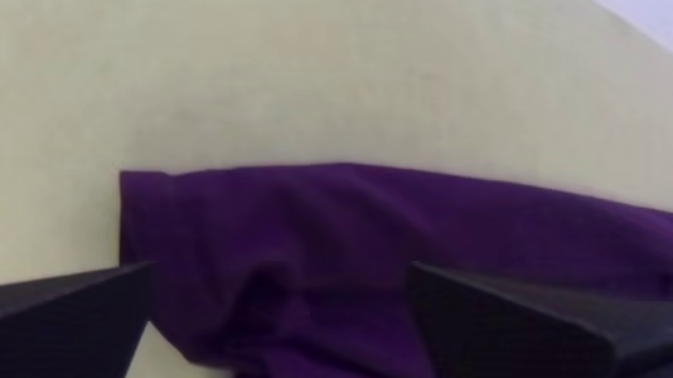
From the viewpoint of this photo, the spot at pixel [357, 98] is 9 inches away.
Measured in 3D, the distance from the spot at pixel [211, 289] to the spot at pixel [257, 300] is 1 inch.
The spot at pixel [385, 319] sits 8 inches from the camera.
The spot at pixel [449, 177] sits 10 inches from the camera.
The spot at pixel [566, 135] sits 12 inches from the camera.
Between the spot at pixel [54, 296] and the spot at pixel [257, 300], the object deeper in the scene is the spot at pixel [257, 300].
